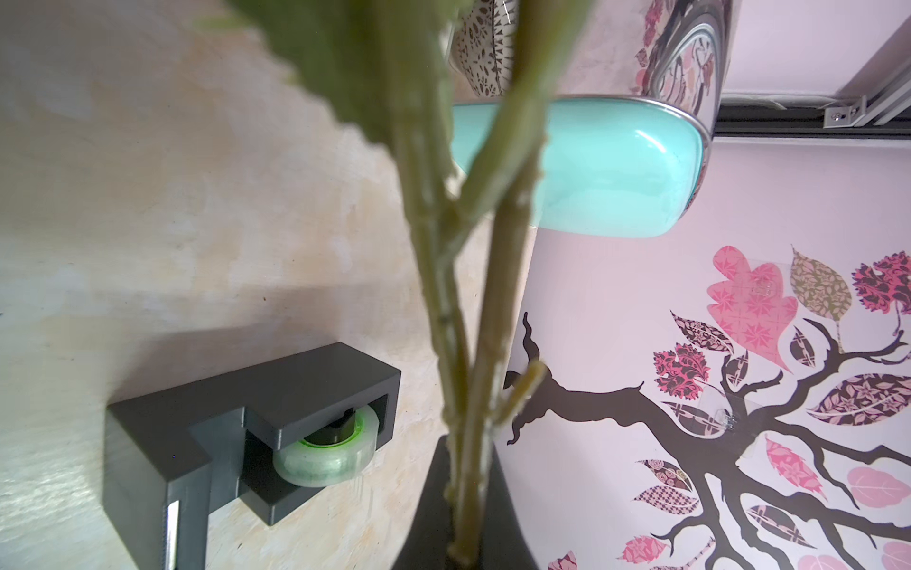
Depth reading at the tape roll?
5.4 inches
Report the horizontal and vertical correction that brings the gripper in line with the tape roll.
2.6 inches left / 1.7 inches down
